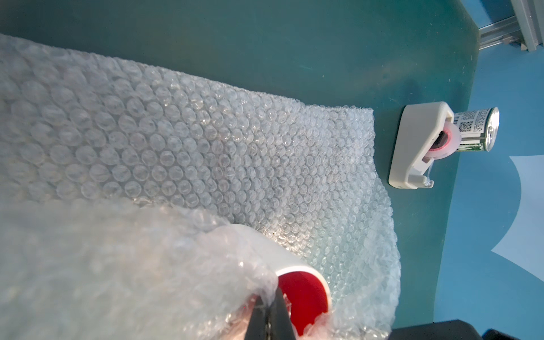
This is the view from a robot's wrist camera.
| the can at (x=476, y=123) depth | 33.1 centimetres |
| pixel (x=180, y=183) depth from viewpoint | 12.7 centimetres |
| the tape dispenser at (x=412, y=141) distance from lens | 26.8 centimetres |
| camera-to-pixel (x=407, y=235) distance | 36.5 centimetres |
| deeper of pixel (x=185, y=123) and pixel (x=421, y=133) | pixel (x=421, y=133) |
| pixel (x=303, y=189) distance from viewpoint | 17.9 centimetres |
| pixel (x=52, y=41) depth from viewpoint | 9.7 centimetres |
